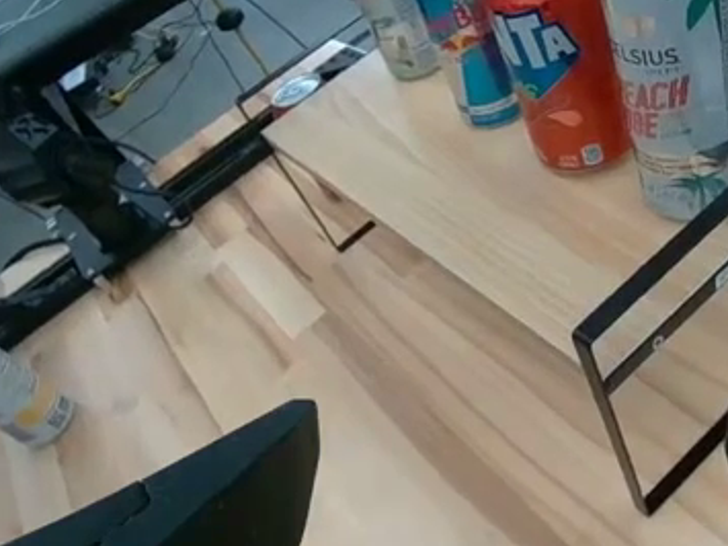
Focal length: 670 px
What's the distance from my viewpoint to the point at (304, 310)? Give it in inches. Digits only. 25.2
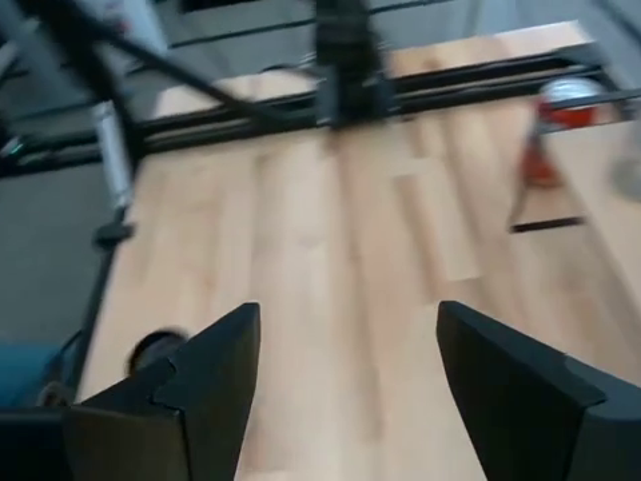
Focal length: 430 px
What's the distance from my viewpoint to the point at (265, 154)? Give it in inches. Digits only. 26.7
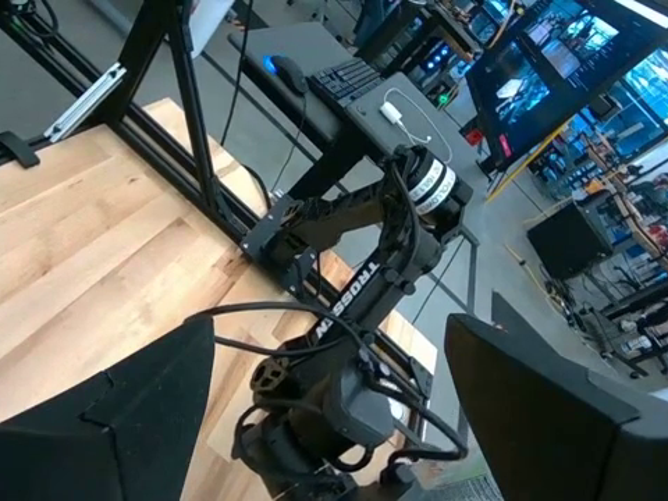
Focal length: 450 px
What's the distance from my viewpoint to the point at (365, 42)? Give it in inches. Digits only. 136.0
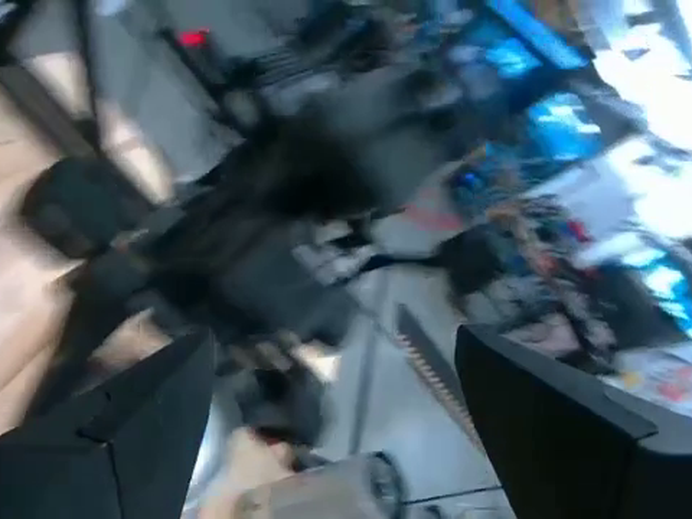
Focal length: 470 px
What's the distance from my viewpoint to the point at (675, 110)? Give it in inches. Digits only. 165.8
